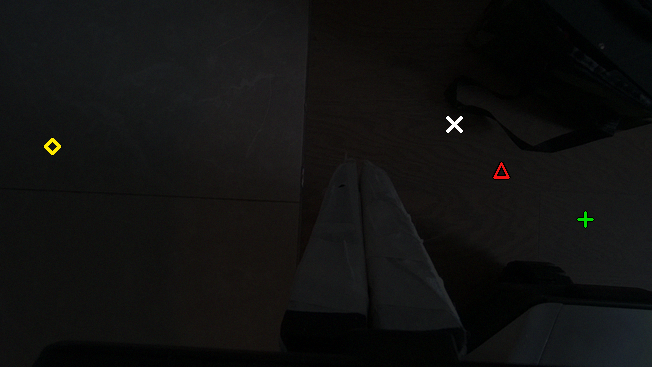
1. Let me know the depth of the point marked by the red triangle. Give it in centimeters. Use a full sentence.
The point marked by the red triangle lies at roughly 60.8 cm from the camera.
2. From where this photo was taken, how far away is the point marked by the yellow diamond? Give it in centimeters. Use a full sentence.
From where the picture was taken, the point marked by the yellow diamond is about 61.1 cm away.
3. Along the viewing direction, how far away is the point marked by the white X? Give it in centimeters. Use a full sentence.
The distance between the camera and the point marked by the white X comes out to 61.0 cm.
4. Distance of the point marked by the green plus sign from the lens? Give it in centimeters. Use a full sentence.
The distance between the lens and the point marked by the green plus sign is 60.5 cm.
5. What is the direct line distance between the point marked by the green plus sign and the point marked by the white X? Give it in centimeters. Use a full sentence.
The Euclidean distance from the point marked by the green plus sign to the point marked by the white X measures 30.3 cm.
